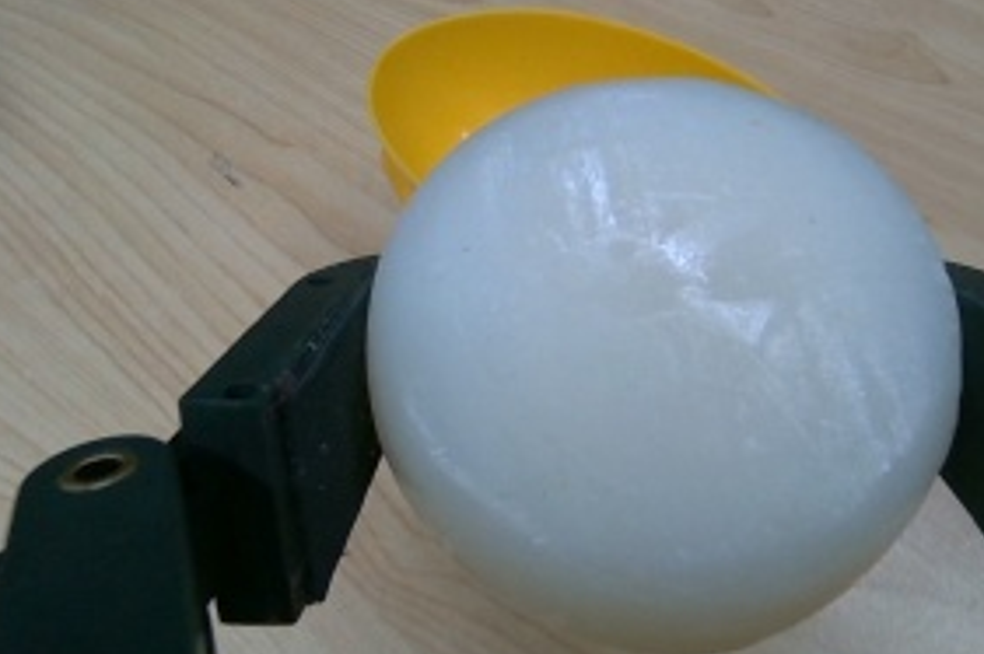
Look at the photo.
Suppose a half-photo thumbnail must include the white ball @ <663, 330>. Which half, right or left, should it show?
right
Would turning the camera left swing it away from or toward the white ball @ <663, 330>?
away from
